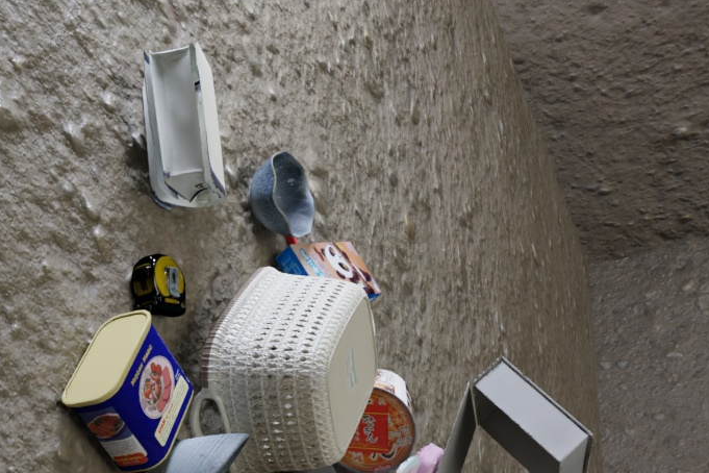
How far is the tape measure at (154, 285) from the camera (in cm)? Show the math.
Opposite edges: (157, 253), (157, 315)
True size ≈ 6.1 cm
Size in the image = 315 − 253 = 62 px
Focal length ≈ 960 px
Distance from the camera = focal length × true size ÷ size in the image = 960 × 6.1 ÷ 62 = 94.5 cm
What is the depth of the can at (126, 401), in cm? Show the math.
Opposite edges: (85, 348), (171, 449)
True size ≈ 11.7 cm
Size in the image = √((171 − 85)² + (449 − 348)²) = 133 px
Distance from the camera = focal length × true size ÷ size in the image = 960 × 11.7 ÷ 133 = 84.5 cm
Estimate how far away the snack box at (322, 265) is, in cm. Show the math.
Opposite edges: (275, 257), (381, 292)
True size ≈ 14.5 cm
Size in the image = √((381 − 275)² + (292 − 257)²) = 112 px
Distance from the camera = focal length × true size ÷ size in the image = 960 × 14.5 ÷ 112 = 124.3 cm
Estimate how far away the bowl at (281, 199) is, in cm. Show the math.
Opposite edges: (284, 151), (284, 236)
True size ≈ 10.5 cm
Size in the image = 236 − 151 = 85 px
Distance from the camera = focal length × true size ÷ size in the image = 960 × 10.5 ÷ 85 = 118.6 cm
